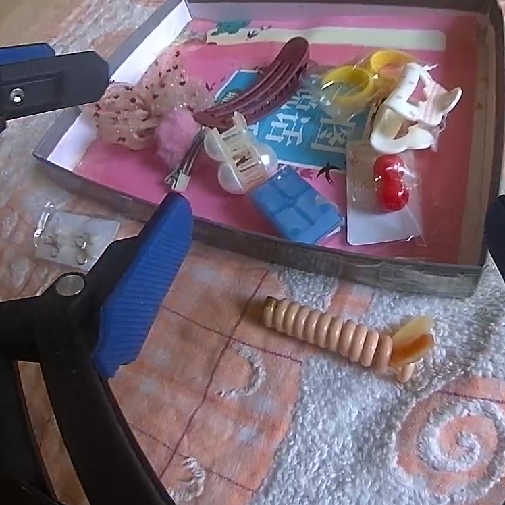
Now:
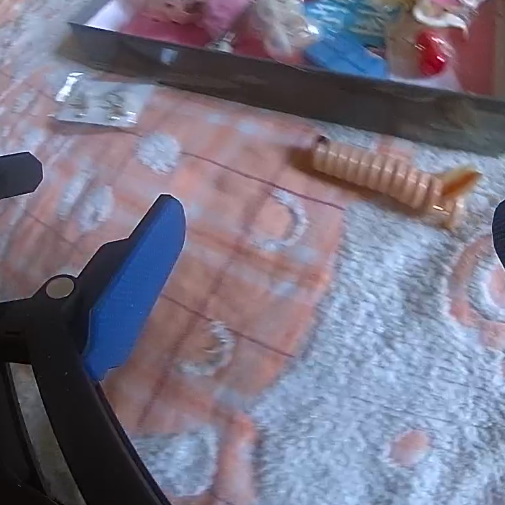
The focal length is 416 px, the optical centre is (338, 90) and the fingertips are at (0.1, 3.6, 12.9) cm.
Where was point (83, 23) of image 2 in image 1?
[47, 156]
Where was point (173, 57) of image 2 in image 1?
[128, 203]
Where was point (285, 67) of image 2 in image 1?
[228, 229]
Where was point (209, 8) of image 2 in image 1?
[161, 139]
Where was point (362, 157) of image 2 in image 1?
[313, 317]
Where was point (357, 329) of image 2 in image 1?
[311, 473]
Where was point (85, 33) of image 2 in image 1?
[50, 167]
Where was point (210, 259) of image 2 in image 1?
[181, 404]
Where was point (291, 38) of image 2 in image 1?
[243, 175]
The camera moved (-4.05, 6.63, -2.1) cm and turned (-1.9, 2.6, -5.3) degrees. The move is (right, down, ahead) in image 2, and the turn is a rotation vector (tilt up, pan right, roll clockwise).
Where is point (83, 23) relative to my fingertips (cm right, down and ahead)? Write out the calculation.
Same point in image 1: (47, 156)
Lens distortion: too large to triangulate
Depth by eye ≈ 26.4 cm
Right of the camera ≈ -19.0 cm
Down from the camera ≈ -4.9 cm
From the fingertips = (right, down, depth) − fingertips = (-19.0, -4.9, 26.4) − (0.1, 3.6, 12.9) = (-19.1, -8.5, 13.5) cm
If I closed now, would that point be between the fingertips? no
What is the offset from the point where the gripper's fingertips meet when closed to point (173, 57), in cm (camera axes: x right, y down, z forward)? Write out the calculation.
Same point in image 1: (128, 203)
Lens distortion: too large to triangulate
Depth by eye ≈ 23.1 cm
Right of the camera ≈ -9.8 cm
Down from the camera ≈ -1.9 cm
From the fingertips = (right, down, depth) − fingertips = (-9.8, -1.9, 23.1) − (0.1, 3.6, 12.9) = (-9.9, -5.5, 10.2) cm
If I closed now, would that point be between the fingertips? no
